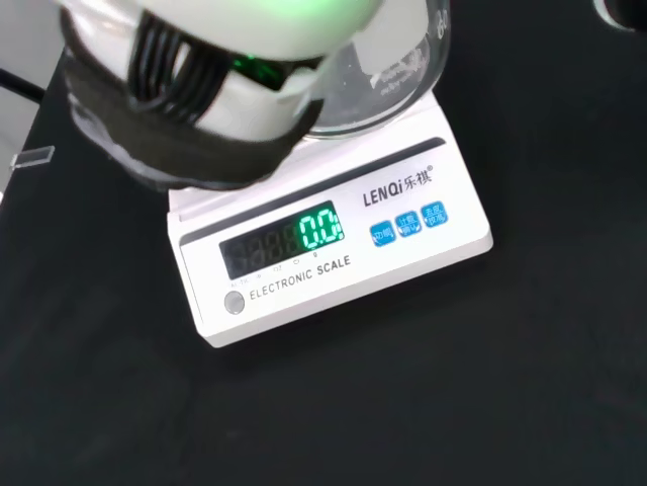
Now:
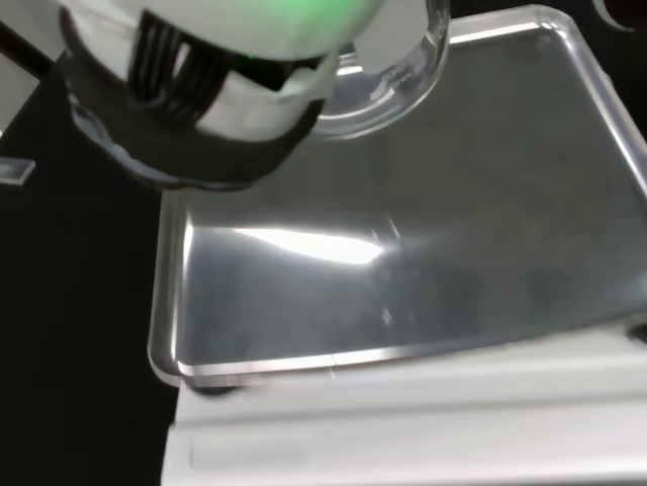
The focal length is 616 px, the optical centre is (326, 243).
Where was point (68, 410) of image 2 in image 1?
[116, 257]
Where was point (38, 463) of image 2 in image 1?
[107, 285]
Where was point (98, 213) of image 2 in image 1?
[103, 156]
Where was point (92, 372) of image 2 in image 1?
[124, 235]
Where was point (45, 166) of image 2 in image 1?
[61, 142]
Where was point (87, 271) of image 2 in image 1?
[106, 188]
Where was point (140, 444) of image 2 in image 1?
[161, 258]
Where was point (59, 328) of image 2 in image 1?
[98, 221]
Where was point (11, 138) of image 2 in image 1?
[33, 134]
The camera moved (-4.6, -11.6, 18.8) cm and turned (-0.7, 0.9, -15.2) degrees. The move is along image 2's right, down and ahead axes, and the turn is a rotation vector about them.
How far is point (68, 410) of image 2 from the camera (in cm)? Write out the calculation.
Same point in image 1: (116, 257)
Lens distortion: small
Without the rotation = (116, 257) rotated by (0.7, -0.9, 15.2) degrees = (110, 192)
Shift in y = 192 − 410 = -218 px
Pixels from centre = 192 − 243 = -51 px
Depth = (focal length × move down − pixels from centre × move ahead) ÷ shift = (616 × (-11.6) − (-51) × 18.8) ÷ (-218) = (-7145.6 − (-958.8)) ÷ (-218) = -6186.8 ÷ (-218) = 28.4 cm
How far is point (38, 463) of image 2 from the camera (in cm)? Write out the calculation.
Same point in image 1: (107, 285)
Lens distortion: small
Without the rotation = (107, 285) rotated by (0.7, -0.9, 15.2) degrees = (94, 217)
Shift in y = 217 − 463 = -246 px
Pixels from centre = 217 − 243 = -26 px
Depth = (focal length × move down − pixels from centre × move ahead) ÷ shift = (616 × (-11.6) − (-26) × 18.8) ÷ (-246) = (-7145.6 − (-488.8)) ÷ (-246) = -6656.8 ÷ (-246) = 27.1 cm
